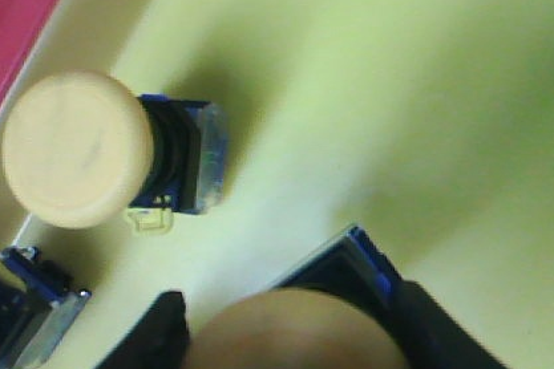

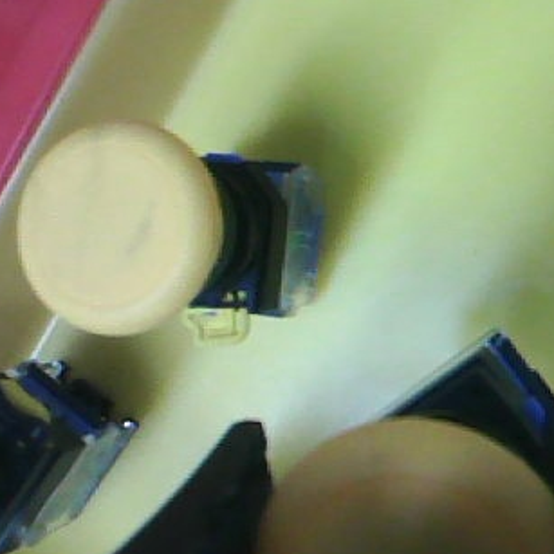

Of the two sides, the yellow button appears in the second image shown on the left.
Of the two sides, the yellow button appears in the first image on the left.
